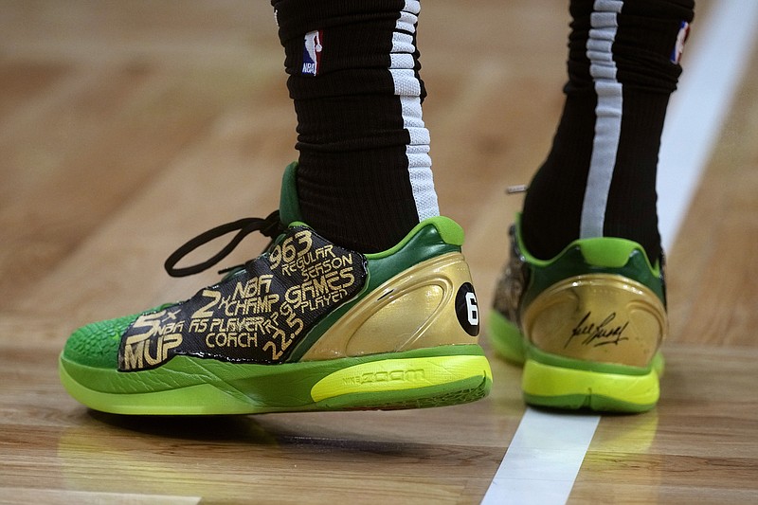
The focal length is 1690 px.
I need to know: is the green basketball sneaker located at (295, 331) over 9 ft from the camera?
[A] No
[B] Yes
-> [A] No
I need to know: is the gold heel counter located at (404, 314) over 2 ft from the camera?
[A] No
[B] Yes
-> [B] Yes
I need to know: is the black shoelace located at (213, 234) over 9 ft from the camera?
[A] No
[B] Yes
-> [A] No
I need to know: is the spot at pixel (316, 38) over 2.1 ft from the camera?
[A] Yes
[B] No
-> [A] Yes
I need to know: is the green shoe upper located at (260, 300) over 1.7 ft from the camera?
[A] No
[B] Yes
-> [B] Yes
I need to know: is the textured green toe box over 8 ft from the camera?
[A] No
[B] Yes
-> [A] No
